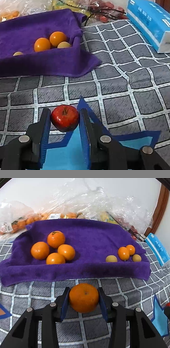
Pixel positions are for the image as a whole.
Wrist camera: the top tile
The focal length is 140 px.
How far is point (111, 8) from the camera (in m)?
0.35
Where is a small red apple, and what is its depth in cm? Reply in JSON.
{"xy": [65, 118], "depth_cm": 10.3}
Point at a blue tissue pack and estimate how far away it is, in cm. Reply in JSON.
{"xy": [156, 28], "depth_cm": 21.5}
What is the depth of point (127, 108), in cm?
15.8
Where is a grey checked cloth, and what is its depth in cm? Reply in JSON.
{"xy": [164, 86], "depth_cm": 16.2}
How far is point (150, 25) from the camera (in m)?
0.23
